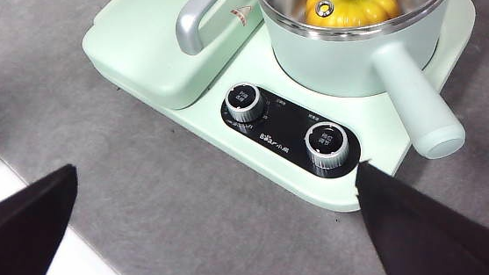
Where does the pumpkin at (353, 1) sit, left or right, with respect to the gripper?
Right.
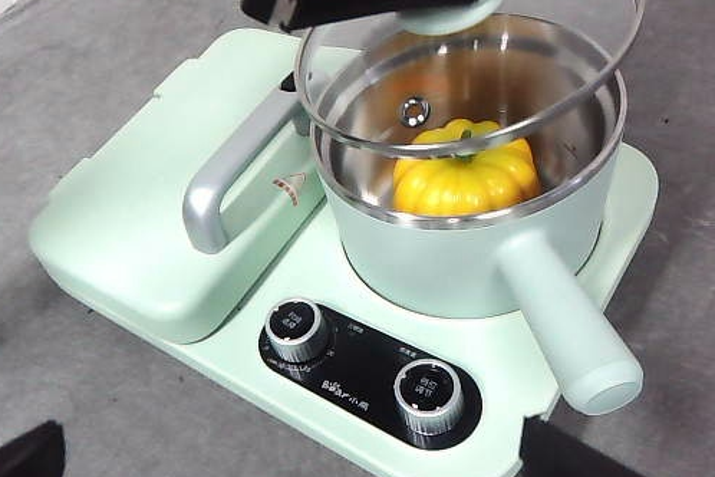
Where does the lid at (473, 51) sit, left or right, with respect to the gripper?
Right.
